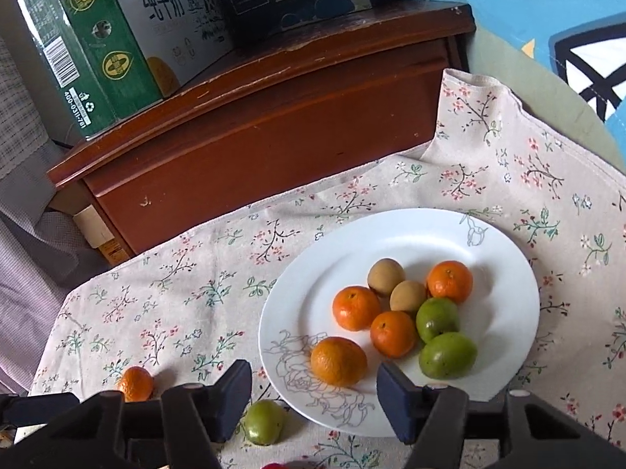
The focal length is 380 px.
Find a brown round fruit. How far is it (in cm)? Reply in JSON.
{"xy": [386, 274], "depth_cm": 26.9}
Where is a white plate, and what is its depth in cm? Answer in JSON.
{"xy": [500, 315], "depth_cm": 23.3}
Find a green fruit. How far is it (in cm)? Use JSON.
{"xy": [449, 356], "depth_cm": 20.2}
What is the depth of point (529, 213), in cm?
28.7
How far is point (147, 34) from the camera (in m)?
0.300
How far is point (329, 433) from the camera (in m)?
0.223
